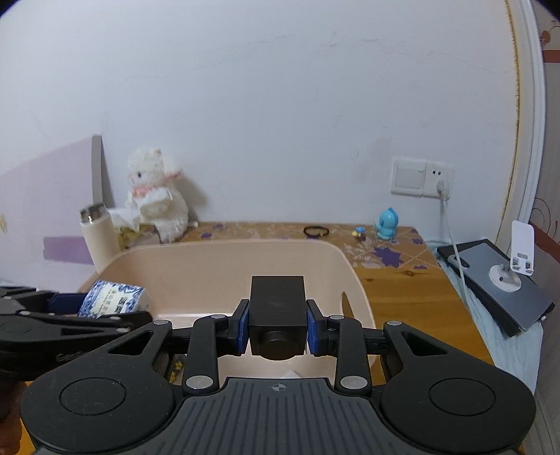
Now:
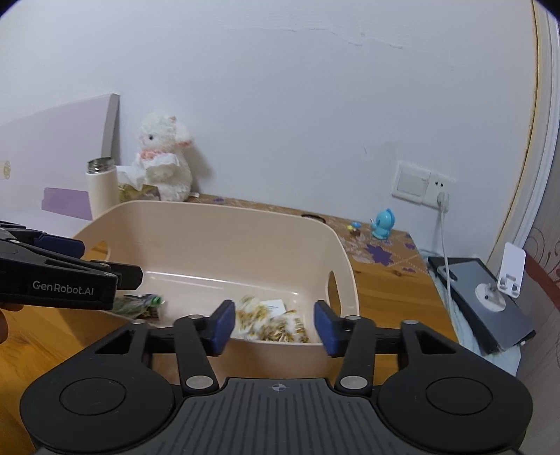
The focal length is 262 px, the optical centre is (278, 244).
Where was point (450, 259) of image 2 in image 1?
[459, 246]
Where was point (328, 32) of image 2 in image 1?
[298, 37]
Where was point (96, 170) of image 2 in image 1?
[90, 219]
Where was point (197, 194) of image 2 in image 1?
[196, 223]
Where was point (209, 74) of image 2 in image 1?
[186, 101]
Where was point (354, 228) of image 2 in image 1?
[358, 234]
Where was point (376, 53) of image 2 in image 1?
[351, 50]
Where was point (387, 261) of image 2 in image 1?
[397, 262]
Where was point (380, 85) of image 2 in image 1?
[360, 83]
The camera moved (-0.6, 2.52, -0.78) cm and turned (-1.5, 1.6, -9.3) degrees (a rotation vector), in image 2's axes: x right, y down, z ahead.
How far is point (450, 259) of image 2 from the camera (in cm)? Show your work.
Same point in image 1: (459, 246)
Lens distortion: too large to triangulate
Depth by eye ~ 59.7 cm
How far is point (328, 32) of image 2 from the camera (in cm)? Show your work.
Same point in image 1: (298, 37)
Lens distortion: too large to triangulate
Depth by eye ~ 43.7 cm
